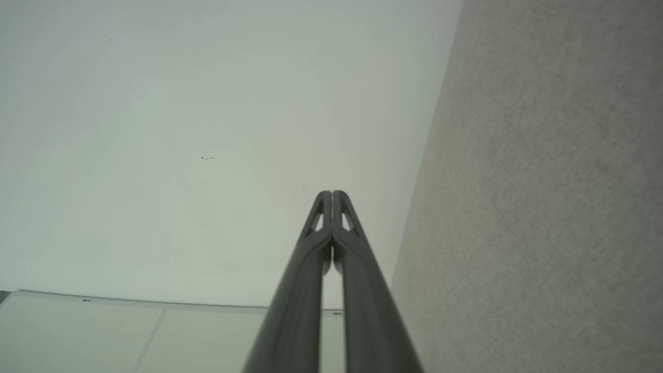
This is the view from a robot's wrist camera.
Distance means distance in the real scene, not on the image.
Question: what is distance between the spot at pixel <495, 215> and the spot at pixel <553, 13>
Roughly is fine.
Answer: Somewhere around 147 millimetres.

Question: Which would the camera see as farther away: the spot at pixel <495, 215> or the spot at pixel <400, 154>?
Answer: The spot at pixel <400, 154> is further.

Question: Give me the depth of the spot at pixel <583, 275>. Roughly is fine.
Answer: Somewhere near 134 millimetres.

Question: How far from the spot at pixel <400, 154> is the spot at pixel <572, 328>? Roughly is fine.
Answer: roughly 539 millimetres

